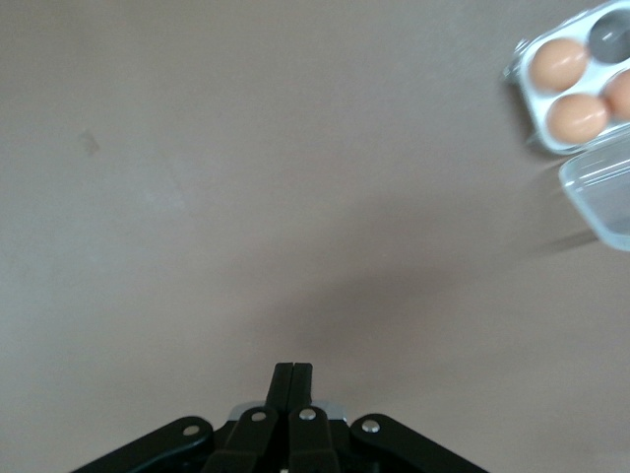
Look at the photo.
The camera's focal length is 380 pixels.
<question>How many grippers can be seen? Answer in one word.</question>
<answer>One</answer>
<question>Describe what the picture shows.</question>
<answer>A black gripper points over a plain greyish-beige surface, with an open clear-lidded carton of brown eggs in the top right corner.</answer>
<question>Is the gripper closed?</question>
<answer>Yes, it's closed.</answer>
<question>Tell me how far it is between the box at pixel 527,84 and pixel 254,42. [millimeters] Number only.</question>
<answer>268</answer>
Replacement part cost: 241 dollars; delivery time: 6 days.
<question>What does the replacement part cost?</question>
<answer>The replacement part costs 241 dollars.</answer>
